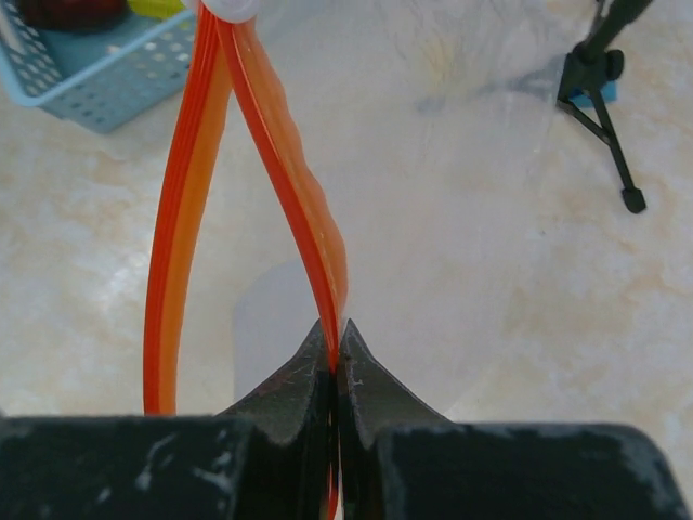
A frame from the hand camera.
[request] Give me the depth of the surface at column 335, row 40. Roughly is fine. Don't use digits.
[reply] forty-one centimetres
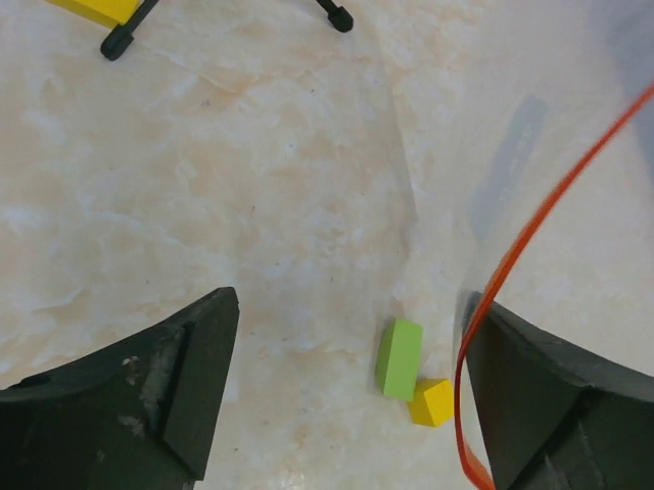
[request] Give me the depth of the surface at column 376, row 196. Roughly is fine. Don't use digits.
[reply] thirty-five centimetres
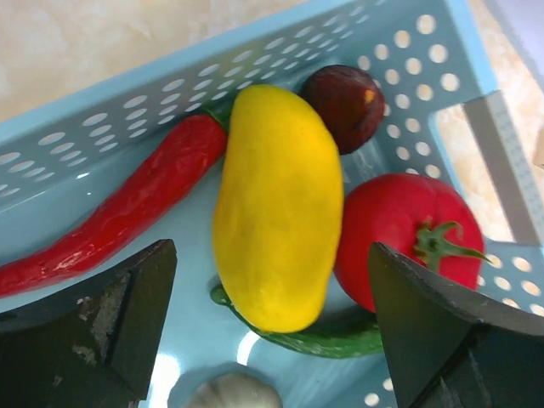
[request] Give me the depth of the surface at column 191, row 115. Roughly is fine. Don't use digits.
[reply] twenty centimetres
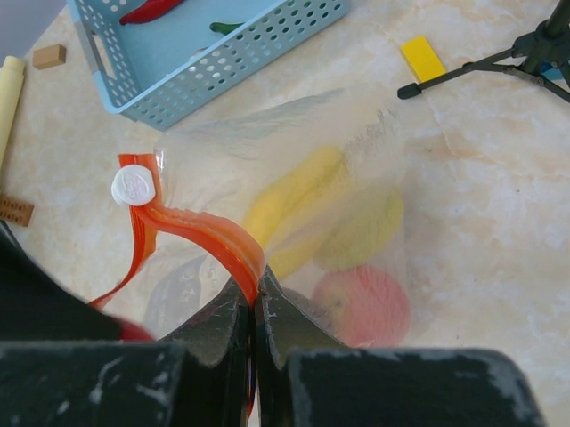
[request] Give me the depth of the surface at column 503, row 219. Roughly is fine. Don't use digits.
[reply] thirty-six centimetres
